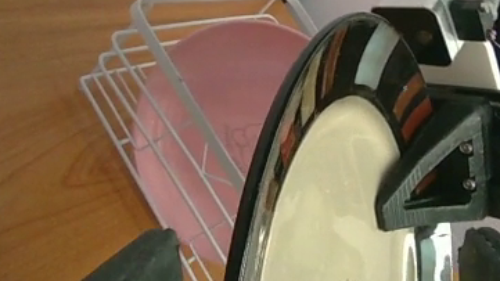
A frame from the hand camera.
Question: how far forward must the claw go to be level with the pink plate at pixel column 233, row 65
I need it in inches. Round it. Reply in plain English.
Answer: Counting only the direction the gripper points, the pink plate at pixel column 233, row 65 is ahead of the jaw tips by 13 in.

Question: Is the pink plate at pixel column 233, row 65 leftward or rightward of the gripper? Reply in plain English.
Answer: The pink plate at pixel column 233, row 65 lies to the gripper's left.

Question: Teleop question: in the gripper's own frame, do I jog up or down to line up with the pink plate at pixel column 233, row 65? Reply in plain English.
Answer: For pointing at the pink plate at pixel column 233, row 65, the required vertical shift in gripper coordinates is down.

